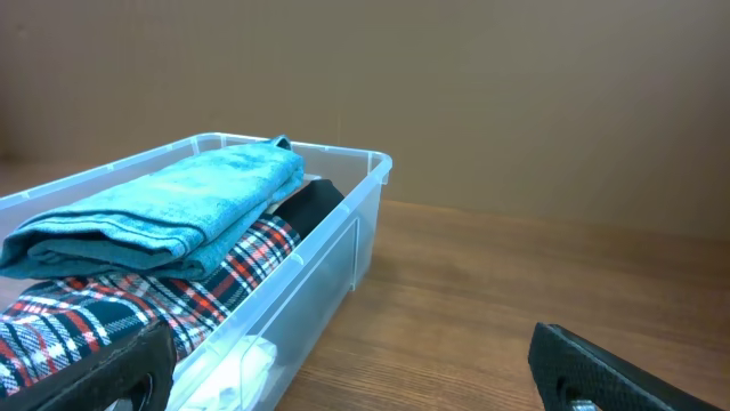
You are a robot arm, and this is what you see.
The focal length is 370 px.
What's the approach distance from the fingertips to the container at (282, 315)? Approx. 10.8 cm.
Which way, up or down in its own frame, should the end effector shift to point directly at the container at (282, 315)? Shift down.
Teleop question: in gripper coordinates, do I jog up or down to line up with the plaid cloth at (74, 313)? You'd move down.
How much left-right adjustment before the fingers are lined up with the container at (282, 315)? Roughly 5.0 cm to the left.
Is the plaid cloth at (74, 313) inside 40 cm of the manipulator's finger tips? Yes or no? Yes.
